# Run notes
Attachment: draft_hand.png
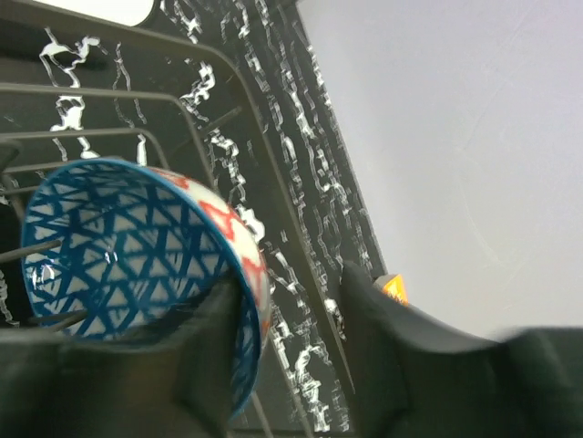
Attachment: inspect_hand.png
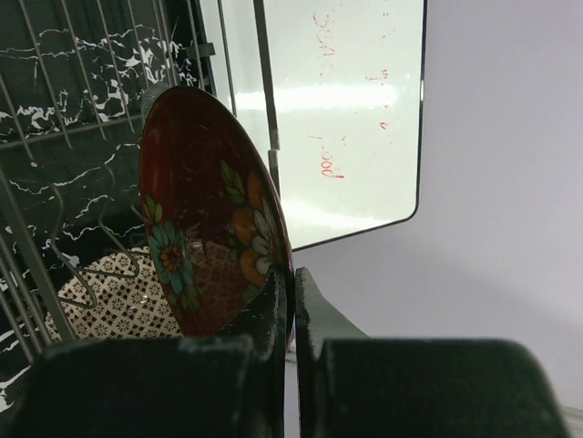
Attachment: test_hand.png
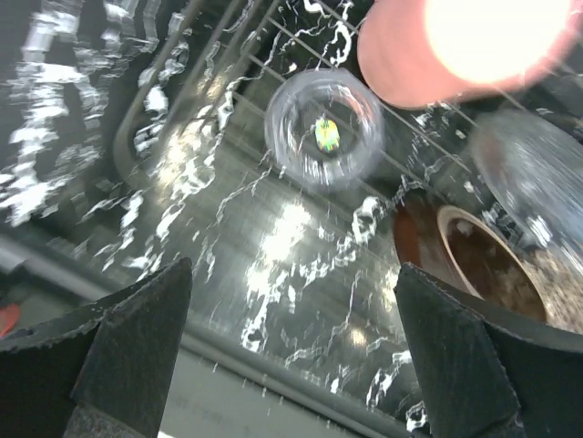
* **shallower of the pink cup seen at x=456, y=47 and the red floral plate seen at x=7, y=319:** The pink cup
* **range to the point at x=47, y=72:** 30.4 centimeters
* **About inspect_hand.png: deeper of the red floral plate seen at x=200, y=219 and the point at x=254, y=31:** The point at x=254, y=31
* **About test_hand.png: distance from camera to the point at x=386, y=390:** 39.7 centimeters
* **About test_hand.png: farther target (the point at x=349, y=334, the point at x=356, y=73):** The point at x=349, y=334
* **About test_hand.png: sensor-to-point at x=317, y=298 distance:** 36.4 centimeters
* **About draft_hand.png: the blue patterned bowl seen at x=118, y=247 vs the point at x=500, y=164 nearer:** The blue patterned bowl seen at x=118, y=247
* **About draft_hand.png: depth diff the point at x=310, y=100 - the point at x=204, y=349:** 42.1 centimeters
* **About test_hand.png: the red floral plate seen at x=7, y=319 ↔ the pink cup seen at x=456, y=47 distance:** 46.6 centimeters
